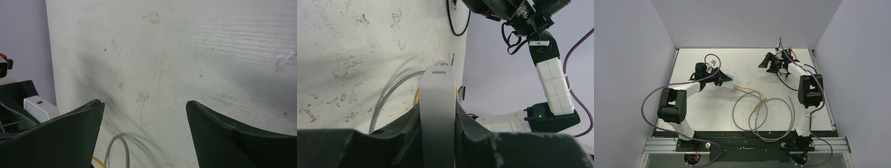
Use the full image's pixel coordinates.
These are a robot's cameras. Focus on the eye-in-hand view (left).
> Would you say the switch at 39,106 is left or right of the gripper?
left
> how far forward along the approach axis is the switch at 39,106 relative to the finger tips
I need it in cm.
6.2 centimeters
